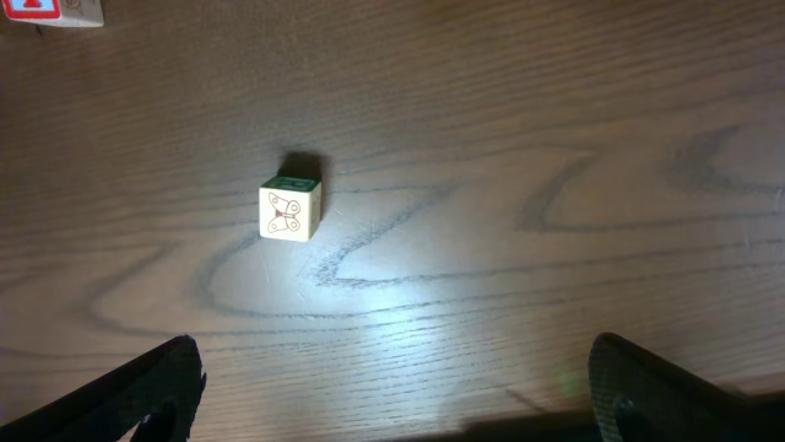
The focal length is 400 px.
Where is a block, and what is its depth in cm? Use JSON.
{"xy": [290, 195], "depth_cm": 22.5}
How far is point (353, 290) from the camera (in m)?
0.28
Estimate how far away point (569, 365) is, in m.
0.28
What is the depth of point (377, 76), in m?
0.23
